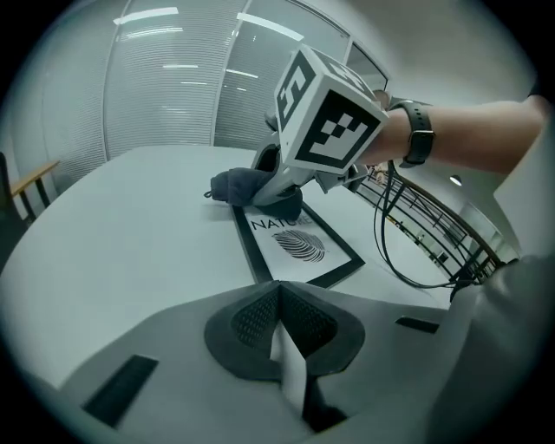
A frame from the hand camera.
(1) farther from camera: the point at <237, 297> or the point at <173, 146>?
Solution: The point at <173, 146>
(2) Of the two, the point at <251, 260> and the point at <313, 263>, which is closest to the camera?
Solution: The point at <251, 260>
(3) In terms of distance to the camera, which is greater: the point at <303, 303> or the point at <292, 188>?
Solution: The point at <292, 188>
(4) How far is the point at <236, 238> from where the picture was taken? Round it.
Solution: About 16 centimeters
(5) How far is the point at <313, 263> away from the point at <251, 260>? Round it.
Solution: About 7 centimeters
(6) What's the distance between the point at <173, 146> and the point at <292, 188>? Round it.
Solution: About 73 centimeters
